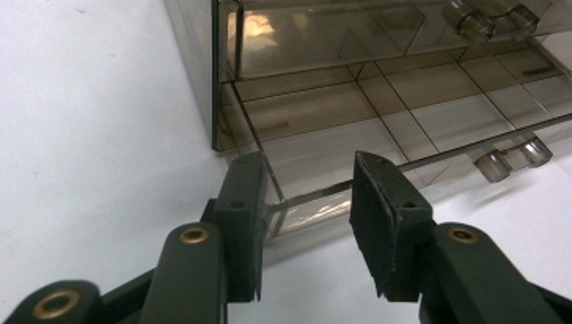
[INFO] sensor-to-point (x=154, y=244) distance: 122 millimetres.
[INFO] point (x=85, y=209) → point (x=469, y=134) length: 183 millimetres.
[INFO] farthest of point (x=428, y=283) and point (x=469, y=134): Point (x=469, y=134).
